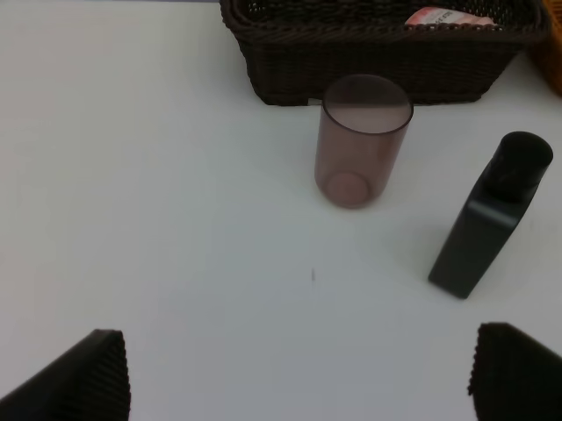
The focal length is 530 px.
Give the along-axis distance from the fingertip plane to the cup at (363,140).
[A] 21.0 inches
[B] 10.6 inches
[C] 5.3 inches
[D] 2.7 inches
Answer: [B]
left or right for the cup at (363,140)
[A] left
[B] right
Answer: [B]
